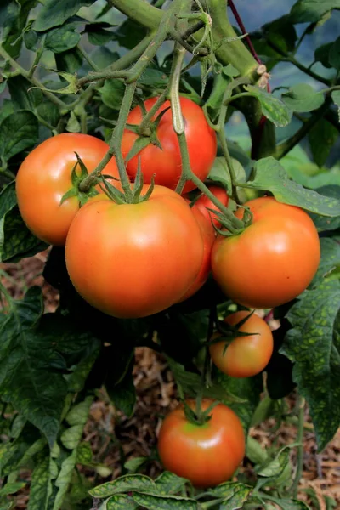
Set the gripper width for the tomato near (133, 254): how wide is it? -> 7.4 cm
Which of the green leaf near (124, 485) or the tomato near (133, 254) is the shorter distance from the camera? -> the tomato
